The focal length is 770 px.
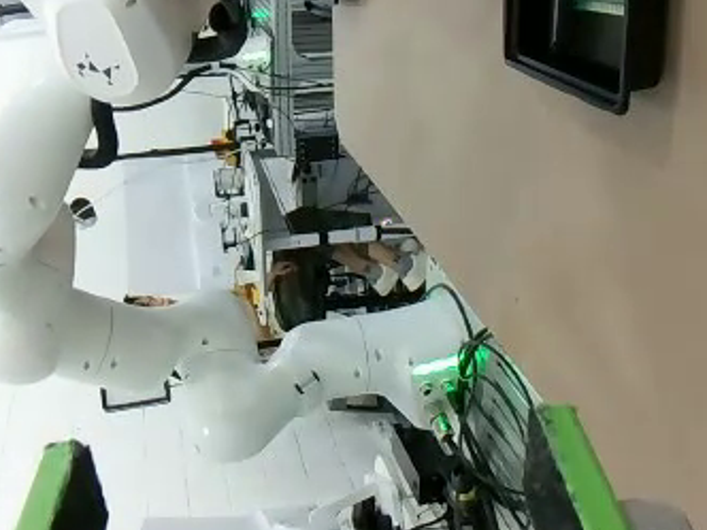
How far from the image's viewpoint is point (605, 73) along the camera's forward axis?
393 mm

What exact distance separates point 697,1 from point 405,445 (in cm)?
104.5

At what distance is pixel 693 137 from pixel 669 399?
0.460 feet

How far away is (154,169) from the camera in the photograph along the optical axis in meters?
2.857

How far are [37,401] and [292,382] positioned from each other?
3.132 metres

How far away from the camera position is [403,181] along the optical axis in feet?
2.645

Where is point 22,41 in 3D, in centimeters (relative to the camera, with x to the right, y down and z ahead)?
(-172.9, -115.7, 366.0)

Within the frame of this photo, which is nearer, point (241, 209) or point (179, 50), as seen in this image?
point (179, 50)

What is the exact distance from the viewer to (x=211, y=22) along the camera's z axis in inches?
18.50

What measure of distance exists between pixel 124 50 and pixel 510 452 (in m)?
0.736

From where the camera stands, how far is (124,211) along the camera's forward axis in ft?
9.359

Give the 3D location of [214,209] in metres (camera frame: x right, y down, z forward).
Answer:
(-0.514, -0.202, 2.810)

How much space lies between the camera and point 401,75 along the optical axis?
765 mm

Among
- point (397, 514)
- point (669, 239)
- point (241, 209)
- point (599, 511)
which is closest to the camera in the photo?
point (599, 511)

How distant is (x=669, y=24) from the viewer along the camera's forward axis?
1.143 ft

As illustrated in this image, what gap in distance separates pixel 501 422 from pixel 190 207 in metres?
2.039

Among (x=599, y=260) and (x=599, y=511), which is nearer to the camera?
(x=599, y=511)

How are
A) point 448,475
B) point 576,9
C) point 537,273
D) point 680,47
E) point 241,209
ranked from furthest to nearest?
point 241,209
point 448,475
point 537,273
point 576,9
point 680,47

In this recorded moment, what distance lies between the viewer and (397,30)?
2.519 ft

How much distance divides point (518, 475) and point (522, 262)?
1.610ft

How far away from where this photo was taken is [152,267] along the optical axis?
2722 millimetres

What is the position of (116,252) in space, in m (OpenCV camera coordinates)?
(-1.082, -0.054, 3.410)

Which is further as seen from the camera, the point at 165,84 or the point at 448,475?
the point at 448,475
